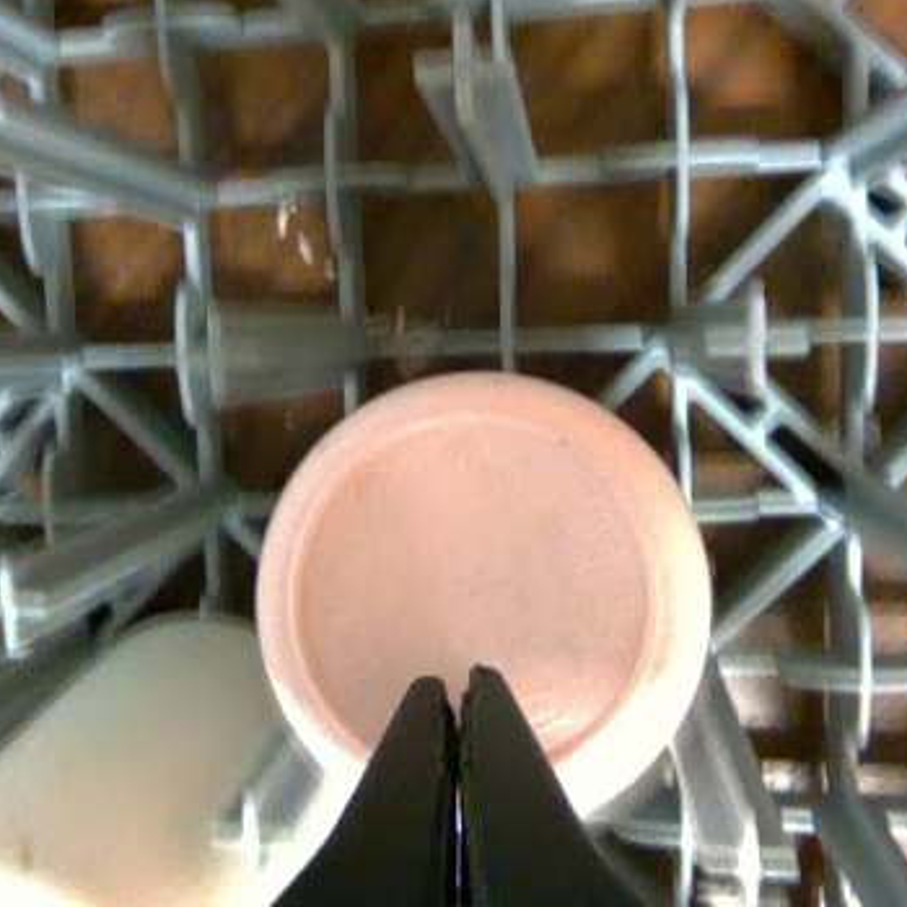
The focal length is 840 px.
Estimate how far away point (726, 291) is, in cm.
18.5
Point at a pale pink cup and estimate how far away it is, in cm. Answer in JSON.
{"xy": [400, 548], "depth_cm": 12.1}
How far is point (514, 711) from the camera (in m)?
0.082
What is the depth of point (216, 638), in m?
0.192
